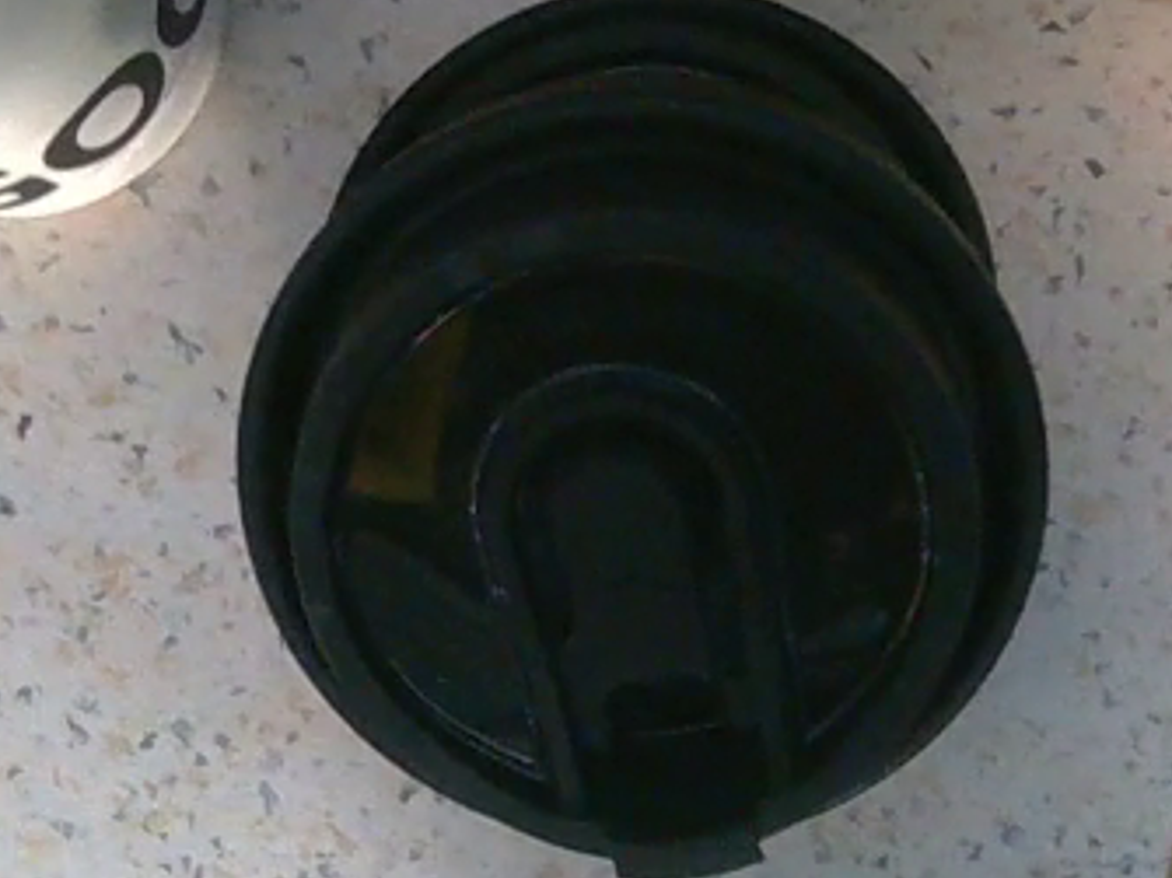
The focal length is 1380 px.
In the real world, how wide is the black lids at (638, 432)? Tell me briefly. The estimated width of the black lids at (638, 432) is 8.5 centimetres.
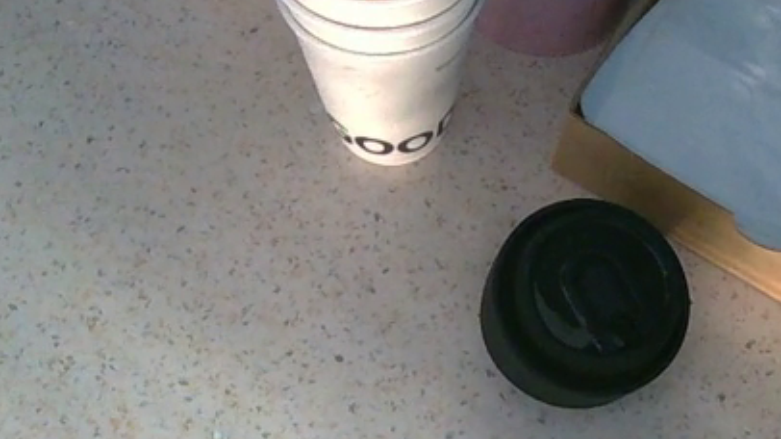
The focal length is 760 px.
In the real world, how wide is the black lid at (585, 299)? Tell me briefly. The estimated width of the black lid at (585, 299) is 9.4 centimetres.
